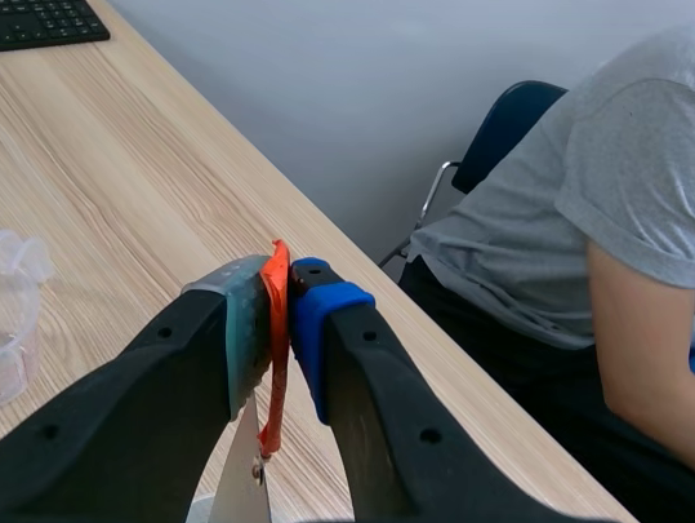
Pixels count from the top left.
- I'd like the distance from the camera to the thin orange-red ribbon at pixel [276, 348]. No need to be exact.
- Approximately 12 centimeters.
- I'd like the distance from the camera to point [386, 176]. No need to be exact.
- Approximately 106 centimeters.
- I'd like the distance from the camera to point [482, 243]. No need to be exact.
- Approximately 76 centimeters.
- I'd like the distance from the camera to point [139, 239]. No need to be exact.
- Approximately 50 centimeters.
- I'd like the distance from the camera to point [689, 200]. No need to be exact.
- Approximately 49 centimeters.
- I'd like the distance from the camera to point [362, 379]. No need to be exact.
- Approximately 8 centimeters.
